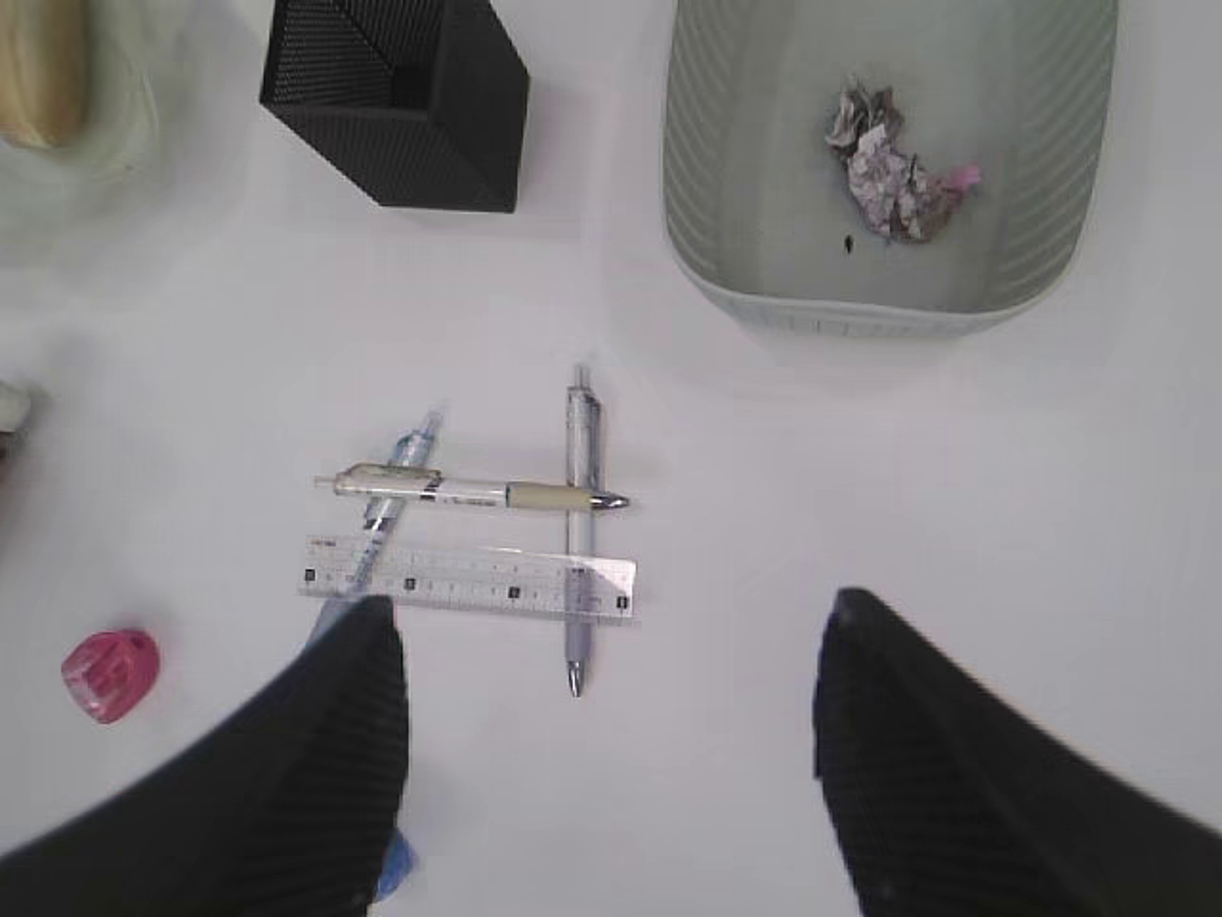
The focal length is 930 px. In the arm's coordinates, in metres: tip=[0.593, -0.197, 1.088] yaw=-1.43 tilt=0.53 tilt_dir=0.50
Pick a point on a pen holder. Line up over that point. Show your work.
Pen holder: pixel (405, 90)
Where the gripper would land: (729, 523)
Gap right in the picture ~ -0.158 m
Gap up in the picture ~ 0.215 m
Picture right, in the arm's axes = (cos(yaw), sin(yaw)) = (cos(-1.43), sin(-1.43)) = (0.140, -0.990)
Picture up, in the arm's axes = (-sin(yaw), cos(yaw)) = (0.990, 0.140)
Move = gap right * picture right + gap up * picture up = -0.158 * (0.140, -0.990) + 0.215 * (0.990, 0.140) = (0.191, 0.187) m
Target = tip + move = (0.593, -0.197) + (0.191, 0.187) = (0.784, -0.010) m
Length of the move = sqrt(0.191**2 + 0.187**2) = 0.267 m
Already lined up (within 0.02 m)? 0.267 >= 0.02, so no
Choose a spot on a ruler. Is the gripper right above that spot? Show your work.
Ruler: pixel (558, 587)
Where the gripper would land: (729, 523)
Gap right in the picture ~ -0.078 m
Gap up in the picture ~ -0.028 m
Picture right, in the arm's axes = (cos(yaw), sin(yaw)) = (cos(-1.43), sin(-1.43)) = (0.140, -0.990)
Picture up, in the arm's axes = (-sin(yaw), cos(yaw)) = (0.990, 0.140)
Move = gap right * picture right + gap up * picture up = -0.078 * (0.140, -0.990) + (-0.028) * (0.990, 0.140) = (-0.039, 0.073) m
Target = tip + move = (0.593, -0.197) + (-0.039, 0.073) = (0.554, -0.124) m
Length of the move = sqrt((-0.039)**2 + 0.073**2) = 0.083 m
Lined up (within 0.02 m)? 0.083 >= 0.02, so no
